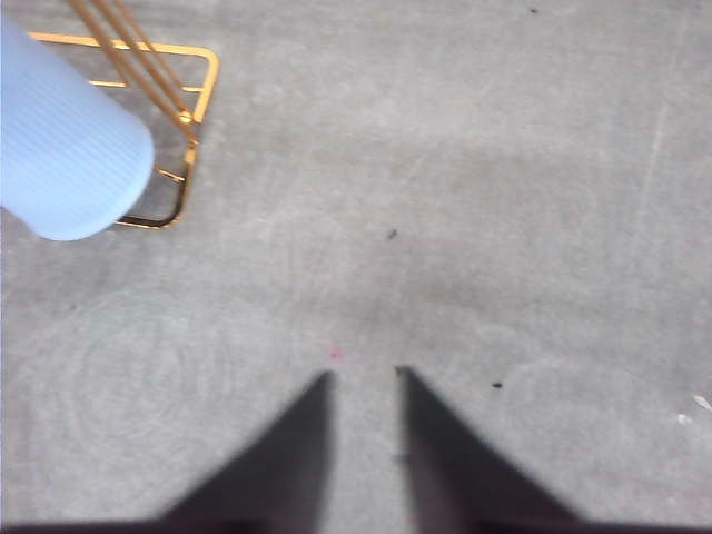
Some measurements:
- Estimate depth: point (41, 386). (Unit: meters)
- 0.288 m
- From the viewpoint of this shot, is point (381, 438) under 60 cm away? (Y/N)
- Y
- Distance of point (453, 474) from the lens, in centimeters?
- 7.6 cm
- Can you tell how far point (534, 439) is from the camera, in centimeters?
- 26.3 cm
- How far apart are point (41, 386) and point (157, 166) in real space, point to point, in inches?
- 5.8 in
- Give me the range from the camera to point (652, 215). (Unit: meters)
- 0.293 m
